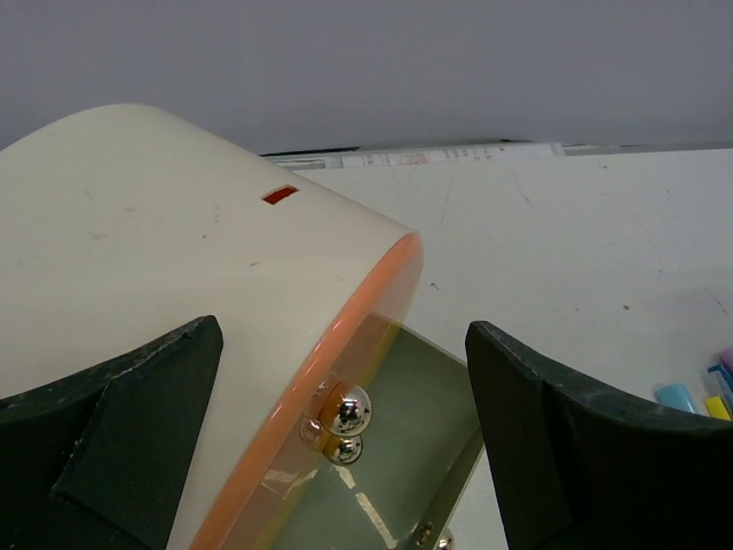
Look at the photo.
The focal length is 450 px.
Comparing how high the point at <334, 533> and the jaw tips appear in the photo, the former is lower.
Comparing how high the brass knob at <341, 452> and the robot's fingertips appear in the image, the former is lower.
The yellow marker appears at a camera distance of 0.416 m.
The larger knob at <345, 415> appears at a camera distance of 0.181 m.
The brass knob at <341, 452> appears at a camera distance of 0.241 m.
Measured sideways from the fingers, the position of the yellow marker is 0.340 m to the right.
